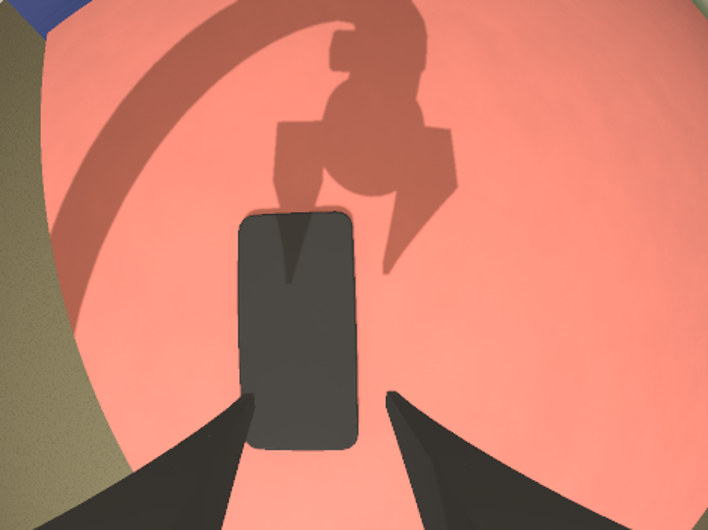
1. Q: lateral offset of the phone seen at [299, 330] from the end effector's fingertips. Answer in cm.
1.2 centimetres to the left
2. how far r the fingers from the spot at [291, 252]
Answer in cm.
9.5 centimetres
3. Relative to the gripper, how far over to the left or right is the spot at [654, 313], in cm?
30.0 centimetres to the right
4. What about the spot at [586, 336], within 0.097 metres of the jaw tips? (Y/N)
N
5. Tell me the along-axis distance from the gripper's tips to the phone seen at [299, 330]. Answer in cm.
6.6 centimetres
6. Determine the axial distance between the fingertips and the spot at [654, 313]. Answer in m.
0.064 metres
